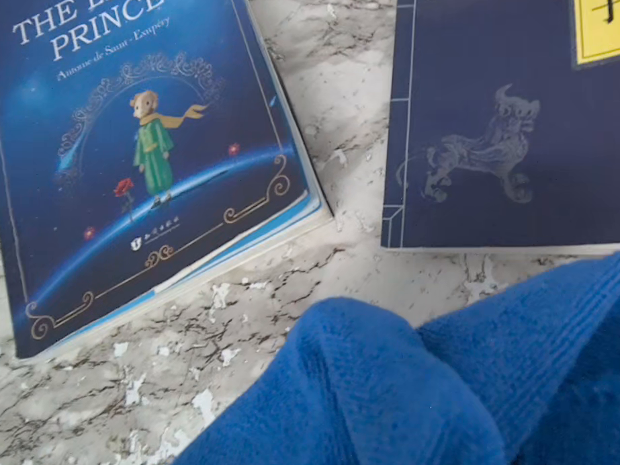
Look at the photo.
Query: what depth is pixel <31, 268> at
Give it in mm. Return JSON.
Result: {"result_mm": 245}
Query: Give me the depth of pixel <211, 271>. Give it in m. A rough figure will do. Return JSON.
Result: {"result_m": 0.22}
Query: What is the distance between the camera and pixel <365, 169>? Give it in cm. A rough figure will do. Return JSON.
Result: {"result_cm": 22}
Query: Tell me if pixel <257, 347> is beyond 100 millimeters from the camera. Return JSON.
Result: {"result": true}
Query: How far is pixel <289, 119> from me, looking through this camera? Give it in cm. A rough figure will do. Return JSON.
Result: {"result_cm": 20}
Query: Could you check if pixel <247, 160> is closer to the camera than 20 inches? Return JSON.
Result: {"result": true}
